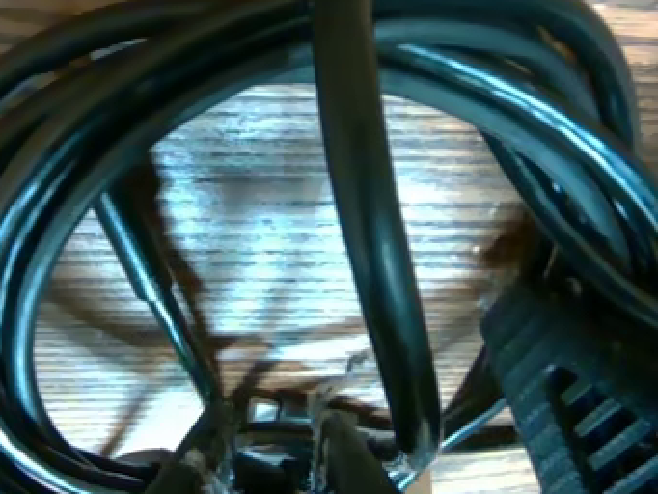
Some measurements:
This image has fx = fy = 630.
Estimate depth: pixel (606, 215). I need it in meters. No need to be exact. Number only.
0.09
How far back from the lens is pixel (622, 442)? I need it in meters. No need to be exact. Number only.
0.10
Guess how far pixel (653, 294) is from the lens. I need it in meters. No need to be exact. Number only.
0.10
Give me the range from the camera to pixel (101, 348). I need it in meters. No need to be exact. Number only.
0.13
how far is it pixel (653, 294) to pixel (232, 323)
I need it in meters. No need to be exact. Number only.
0.07
